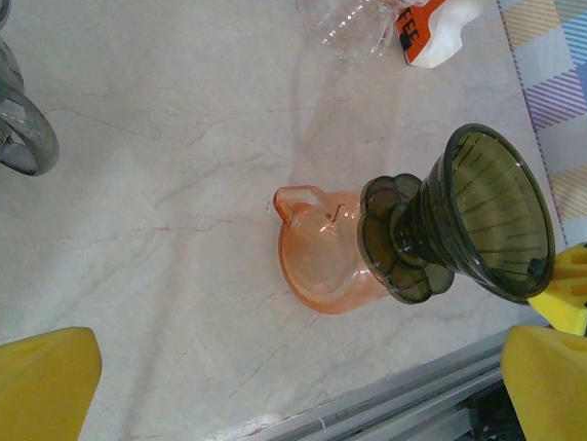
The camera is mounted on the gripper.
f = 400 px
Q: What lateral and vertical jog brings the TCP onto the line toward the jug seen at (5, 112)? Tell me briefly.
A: 5.0in to the left and 1.1in up, roughly.
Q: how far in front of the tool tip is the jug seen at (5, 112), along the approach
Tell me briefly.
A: About 4.1in.
